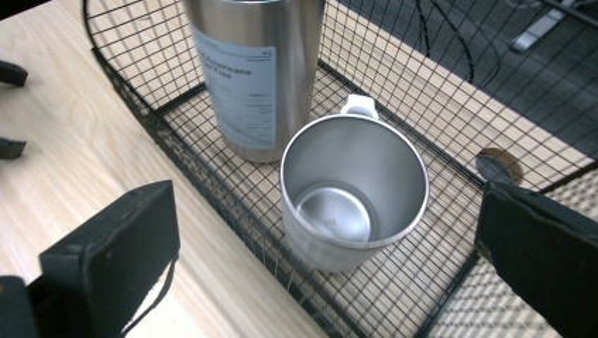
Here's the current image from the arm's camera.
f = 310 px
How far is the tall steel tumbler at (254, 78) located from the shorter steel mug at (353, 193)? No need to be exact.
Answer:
13 cm
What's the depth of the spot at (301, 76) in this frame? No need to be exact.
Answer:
21 cm
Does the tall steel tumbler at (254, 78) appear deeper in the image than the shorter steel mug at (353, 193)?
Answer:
nope
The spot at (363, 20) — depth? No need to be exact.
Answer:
43 cm
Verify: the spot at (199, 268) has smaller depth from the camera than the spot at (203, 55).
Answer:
nope
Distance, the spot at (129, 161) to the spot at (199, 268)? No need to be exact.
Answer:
13 cm
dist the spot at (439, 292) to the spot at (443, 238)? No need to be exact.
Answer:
5 cm
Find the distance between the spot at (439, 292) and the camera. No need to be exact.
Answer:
25 cm
